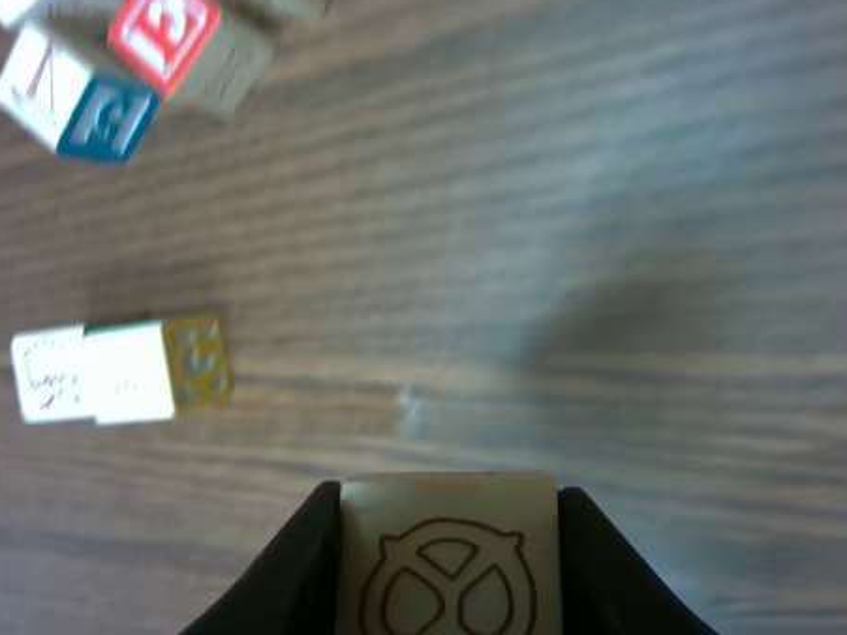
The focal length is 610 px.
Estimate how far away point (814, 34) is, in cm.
16.3
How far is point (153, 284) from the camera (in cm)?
22.1
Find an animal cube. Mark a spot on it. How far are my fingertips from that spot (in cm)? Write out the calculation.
Where the fingertips would meet: at (468, 518), depth ≈ 9.5 cm
Animal cube: at (68, 92), depth ≈ 18.8 cm
Ahead = object depth − fingertip depth = 18.8 − 9.5 = 9.3 cm
Right of the fingertips ≈ -12.4 cm
Down from the fingertips ≈ -9.7 cm
Distance = √(ahead² + right² + down²) = √(9.3² + (-12.4)² + (-9.7)²) = 18.3 cm
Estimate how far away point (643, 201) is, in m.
0.177
